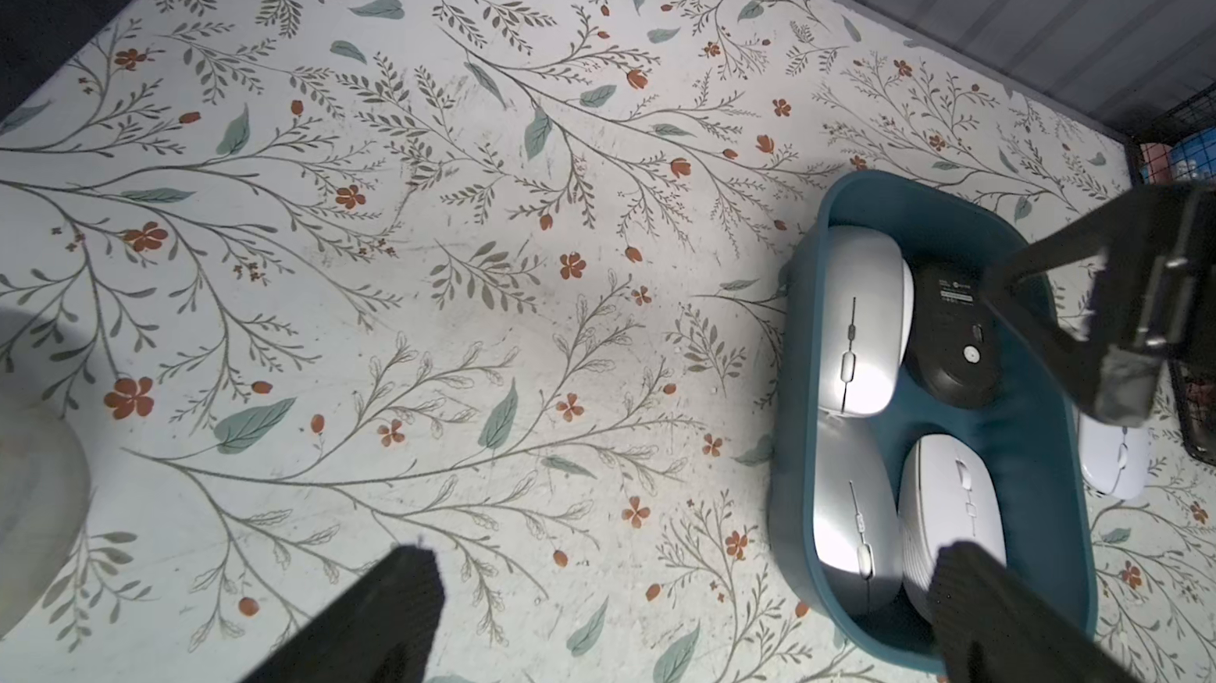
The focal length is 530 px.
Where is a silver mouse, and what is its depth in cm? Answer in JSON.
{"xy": [859, 540], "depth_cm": 27.8}
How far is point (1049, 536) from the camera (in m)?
0.298
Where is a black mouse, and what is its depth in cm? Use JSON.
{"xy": [953, 358], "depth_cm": 33.3}
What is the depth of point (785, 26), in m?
0.451
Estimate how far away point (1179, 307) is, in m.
0.149
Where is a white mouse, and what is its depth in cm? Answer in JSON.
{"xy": [869, 280], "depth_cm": 30.7}
